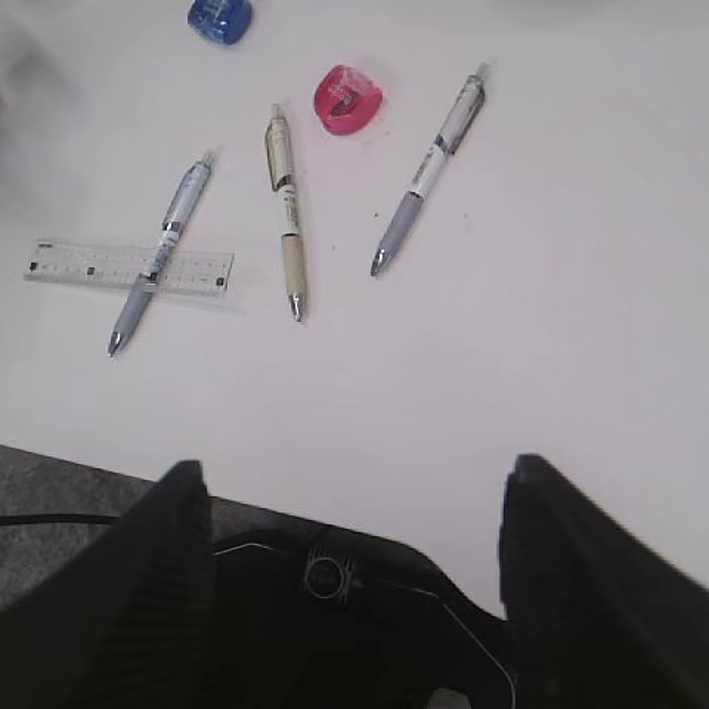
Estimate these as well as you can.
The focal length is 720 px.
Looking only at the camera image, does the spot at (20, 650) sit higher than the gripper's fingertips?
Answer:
No.
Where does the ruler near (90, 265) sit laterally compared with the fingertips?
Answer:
From here, 16.8 centimeters left.
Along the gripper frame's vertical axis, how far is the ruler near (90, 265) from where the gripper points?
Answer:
You'd move 9.1 centimeters down.
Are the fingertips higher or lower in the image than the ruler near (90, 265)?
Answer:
In the image, the fingertips appear lower than the ruler near (90, 265).
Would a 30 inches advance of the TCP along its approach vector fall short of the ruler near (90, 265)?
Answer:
No.
